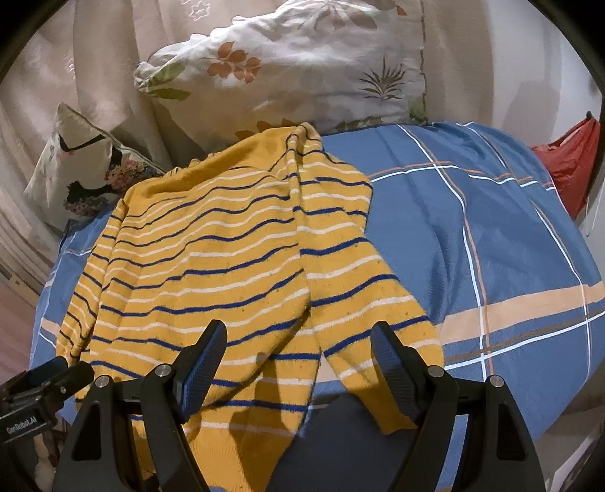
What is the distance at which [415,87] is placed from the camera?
0.29 meters

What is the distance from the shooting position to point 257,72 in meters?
0.26

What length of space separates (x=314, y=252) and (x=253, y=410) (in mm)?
137

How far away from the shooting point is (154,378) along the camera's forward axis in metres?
0.06

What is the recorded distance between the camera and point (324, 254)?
192mm

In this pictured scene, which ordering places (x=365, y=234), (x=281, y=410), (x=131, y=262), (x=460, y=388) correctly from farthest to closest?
(x=131, y=262), (x=365, y=234), (x=281, y=410), (x=460, y=388)

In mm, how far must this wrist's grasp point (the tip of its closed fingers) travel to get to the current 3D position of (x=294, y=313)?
47

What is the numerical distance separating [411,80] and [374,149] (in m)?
0.17

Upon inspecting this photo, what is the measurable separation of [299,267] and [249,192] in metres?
0.14

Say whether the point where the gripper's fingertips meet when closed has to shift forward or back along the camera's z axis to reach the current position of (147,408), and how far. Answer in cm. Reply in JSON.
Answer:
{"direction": "back", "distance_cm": 8.0}

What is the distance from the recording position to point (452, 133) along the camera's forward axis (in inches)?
12.28

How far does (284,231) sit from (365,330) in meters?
0.13

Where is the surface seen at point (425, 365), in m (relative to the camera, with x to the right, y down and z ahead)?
(0.048, 0.040, 0.073)

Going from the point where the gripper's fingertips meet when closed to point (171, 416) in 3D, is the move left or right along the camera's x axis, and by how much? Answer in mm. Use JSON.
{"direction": "left", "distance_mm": 38}

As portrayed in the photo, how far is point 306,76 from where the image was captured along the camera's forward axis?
0.878 feet

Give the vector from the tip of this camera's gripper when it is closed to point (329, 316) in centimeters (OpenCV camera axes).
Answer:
(2.2, 0.7, 4.5)

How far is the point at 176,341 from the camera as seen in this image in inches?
7.59

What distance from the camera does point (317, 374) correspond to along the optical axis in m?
0.16

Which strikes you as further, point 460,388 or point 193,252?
point 193,252

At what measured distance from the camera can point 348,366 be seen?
0.15 meters

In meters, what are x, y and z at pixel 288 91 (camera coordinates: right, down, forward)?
(-0.016, -0.261, 0.291)

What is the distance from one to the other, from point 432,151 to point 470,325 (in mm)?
253

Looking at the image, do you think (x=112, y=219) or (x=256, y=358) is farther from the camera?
(x=112, y=219)

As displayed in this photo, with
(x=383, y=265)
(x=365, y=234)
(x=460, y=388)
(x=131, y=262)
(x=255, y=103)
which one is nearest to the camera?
(x=460, y=388)

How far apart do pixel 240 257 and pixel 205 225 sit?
0.07 m

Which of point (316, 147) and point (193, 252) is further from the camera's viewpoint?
point (316, 147)

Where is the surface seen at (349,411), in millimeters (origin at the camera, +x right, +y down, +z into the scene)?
(37, 110, 139)
